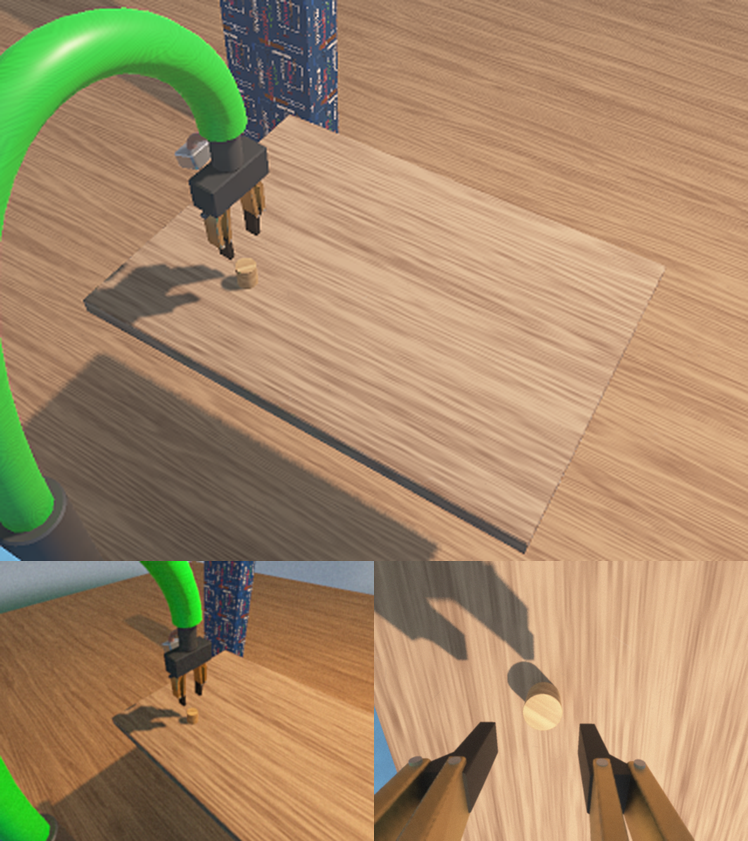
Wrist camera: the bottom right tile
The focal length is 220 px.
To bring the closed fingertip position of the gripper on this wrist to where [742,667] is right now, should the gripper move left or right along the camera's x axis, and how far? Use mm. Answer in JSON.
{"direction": "right", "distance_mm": 185}

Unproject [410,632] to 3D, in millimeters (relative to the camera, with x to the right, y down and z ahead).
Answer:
(-125, -57, 183)

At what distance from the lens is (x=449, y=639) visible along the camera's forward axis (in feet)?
0.61

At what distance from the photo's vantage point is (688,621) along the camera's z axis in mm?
191

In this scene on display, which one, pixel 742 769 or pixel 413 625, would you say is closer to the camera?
pixel 413 625

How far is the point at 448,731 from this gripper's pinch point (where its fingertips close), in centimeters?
13.0

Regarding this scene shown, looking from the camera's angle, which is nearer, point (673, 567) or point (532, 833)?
point (673, 567)

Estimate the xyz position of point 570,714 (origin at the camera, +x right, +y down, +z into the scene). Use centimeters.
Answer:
(0.9, 1.3, 21.5)

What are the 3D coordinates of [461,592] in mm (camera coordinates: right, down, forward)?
(-79, -87, 175)

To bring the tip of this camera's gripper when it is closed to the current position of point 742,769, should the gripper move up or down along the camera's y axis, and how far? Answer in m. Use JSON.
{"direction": "down", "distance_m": 0.055}

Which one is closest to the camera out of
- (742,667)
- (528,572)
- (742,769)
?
(528,572)

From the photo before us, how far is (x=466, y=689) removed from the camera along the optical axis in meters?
0.20

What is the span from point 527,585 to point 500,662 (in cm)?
6.7

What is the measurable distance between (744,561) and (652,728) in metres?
0.16

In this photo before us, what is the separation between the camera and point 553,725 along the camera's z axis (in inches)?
6.98

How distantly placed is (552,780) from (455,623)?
0.594ft

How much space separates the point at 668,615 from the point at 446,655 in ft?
0.64

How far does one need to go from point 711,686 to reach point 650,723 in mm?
67

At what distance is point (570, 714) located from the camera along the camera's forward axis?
215mm

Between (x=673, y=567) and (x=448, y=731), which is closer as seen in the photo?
(x=673, y=567)

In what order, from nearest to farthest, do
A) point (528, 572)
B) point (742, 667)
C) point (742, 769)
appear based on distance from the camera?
point (528, 572) → point (742, 667) → point (742, 769)

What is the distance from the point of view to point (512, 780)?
0.778ft

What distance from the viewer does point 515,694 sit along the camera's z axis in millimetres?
206

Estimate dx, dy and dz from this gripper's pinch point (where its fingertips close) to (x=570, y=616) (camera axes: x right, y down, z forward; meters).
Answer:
(0.022, -0.093, 0.057)

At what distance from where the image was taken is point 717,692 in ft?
0.70

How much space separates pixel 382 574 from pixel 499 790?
22.1 centimetres

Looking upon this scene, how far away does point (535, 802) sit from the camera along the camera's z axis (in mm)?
249
